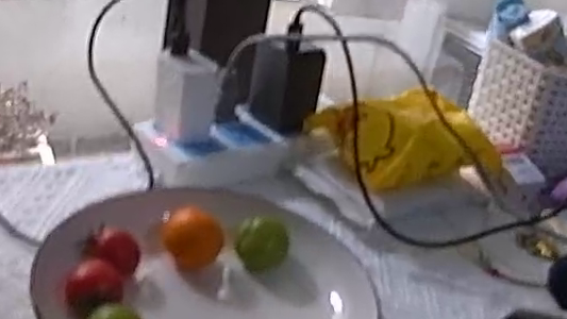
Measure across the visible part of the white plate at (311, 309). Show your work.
True size ≈ 17.4 cm
Opposite edges: (31, 294), (378, 317)
Size in the image = √((378 - 31)² + (317 - 294)²) = 348 px
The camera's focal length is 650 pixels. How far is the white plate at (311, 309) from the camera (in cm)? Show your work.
Distance = focal length · true size / size in the image = 650 · 17.4 / 348 = 32.5 cm
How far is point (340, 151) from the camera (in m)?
0.47
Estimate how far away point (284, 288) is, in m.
0.37
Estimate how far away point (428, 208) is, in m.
0.46
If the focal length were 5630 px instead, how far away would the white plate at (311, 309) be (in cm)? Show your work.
Distance = focal length · true size / size in the image = 5630 · 17.4 / 348 = 281.5 cm
